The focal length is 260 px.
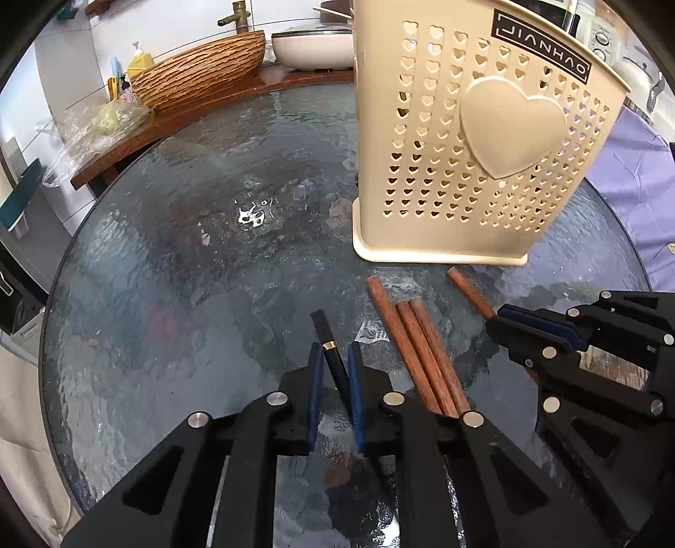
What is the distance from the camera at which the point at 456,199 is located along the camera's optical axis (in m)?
0.118

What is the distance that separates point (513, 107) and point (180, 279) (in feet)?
0.710

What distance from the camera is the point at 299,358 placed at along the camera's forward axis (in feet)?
0.431

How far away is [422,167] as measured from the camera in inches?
4.05

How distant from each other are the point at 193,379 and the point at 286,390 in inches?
2.95

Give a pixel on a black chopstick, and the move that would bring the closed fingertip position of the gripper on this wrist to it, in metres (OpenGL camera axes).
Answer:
[323,331], offset (-0.007, 0.009, -0.009)

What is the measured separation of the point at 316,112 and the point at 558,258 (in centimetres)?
35.2

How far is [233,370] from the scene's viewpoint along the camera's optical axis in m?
0.128

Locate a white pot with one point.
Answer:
[312,46]

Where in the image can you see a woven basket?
(198,76)

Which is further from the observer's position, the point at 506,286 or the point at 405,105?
the point at 506,286

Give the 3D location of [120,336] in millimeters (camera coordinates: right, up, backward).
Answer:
(-157, -38, -136)

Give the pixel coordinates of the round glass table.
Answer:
(190, 252)

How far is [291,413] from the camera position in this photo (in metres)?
0.077

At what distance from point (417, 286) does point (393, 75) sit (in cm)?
11.7

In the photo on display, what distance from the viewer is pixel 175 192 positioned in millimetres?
222

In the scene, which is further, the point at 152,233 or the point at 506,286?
the point at 152,233

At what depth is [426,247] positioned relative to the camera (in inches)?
6.01

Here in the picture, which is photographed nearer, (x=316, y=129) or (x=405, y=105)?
(x=405, y=105)

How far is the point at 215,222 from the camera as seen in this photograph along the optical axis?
0.626ft

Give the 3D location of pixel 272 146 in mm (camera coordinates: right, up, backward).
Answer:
(-73, 154, -257)

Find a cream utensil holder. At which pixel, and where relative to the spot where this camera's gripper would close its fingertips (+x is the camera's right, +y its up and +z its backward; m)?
[476, 143], offset (0.059, 0.094, 0.045)

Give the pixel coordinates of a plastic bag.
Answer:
(97, 122)
